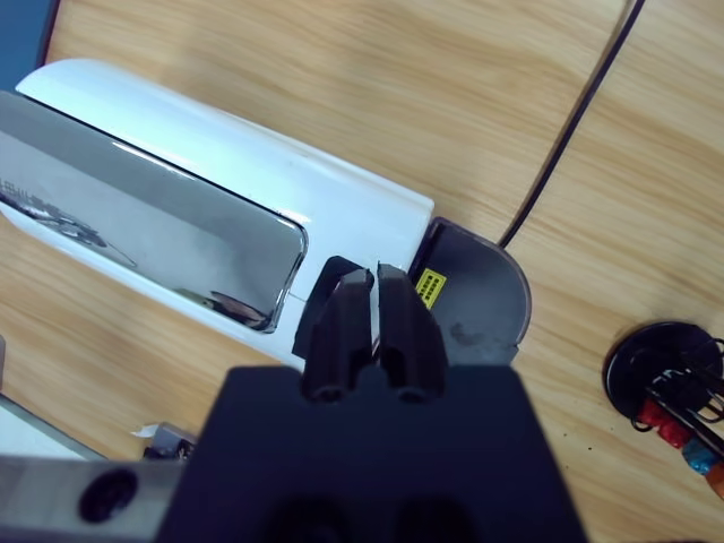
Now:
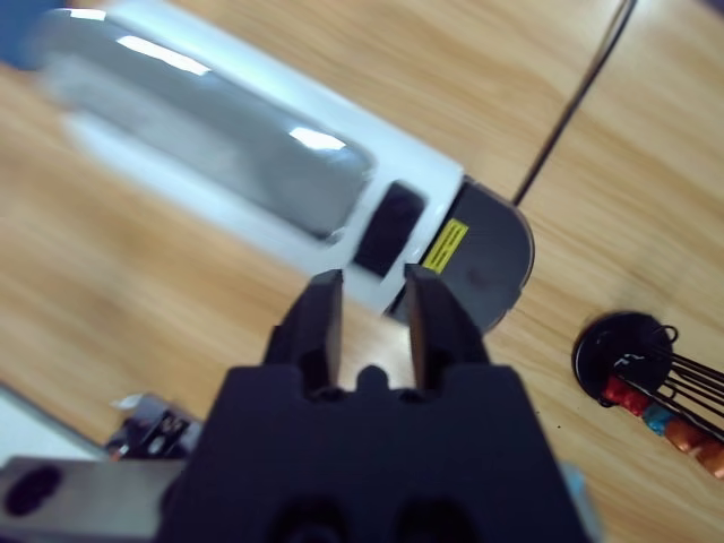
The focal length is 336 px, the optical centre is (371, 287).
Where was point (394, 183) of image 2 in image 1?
[329, 261]
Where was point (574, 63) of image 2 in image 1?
[588, 36]
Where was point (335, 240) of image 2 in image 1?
[274, 327]
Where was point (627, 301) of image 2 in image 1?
[667, 309]
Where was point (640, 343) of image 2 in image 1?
[682, 360]
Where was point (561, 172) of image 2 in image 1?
[580, 167]
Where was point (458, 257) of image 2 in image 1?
[438, 312]
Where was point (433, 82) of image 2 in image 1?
[422, 78]
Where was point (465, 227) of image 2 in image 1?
[443, 278]
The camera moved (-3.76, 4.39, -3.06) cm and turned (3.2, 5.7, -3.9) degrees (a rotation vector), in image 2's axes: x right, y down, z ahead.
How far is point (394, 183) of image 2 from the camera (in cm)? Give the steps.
In image 1: (329, 261)
Lens distortion: small
Without the rotation = (329, 261) rotated by (-3.2, -5.7, 3.9) degrees = (296, 276)
Disparity in x = 296 − 394 = -98 px
Pixels from centre = 296 − 371 = -75 px
Depth = (focal length × move right − pixels from centre × move ahead) ÷ disparity = (336 × (-3.76) − (-75) × (-3.06)) ÷ (-98) = (-1263.36 − 229.5) ÷ (-98) = -1492.86 ÷ (-98) = 15.2 cm
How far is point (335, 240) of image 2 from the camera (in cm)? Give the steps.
In image 1: (274, 327)
Lens distortion: small
Without the rotation = (274, 327) rotated by (-3.2, -5.7, 3.9) degrees = (232, 340)
Disparity in x = 232 − 335 = -103 px
Pixels from centre = 232 − 371 = -139 px
Depth = (focal length × move right − pixels from centre × move ahead) ÷ disparity = (336 × (-3.76) − (-139) × (-3.06)) ÷ (-103) = (-1263.36 − 425.34) ÷ (-103) = -1688.7 ÷ (-103) = 16.4 cm
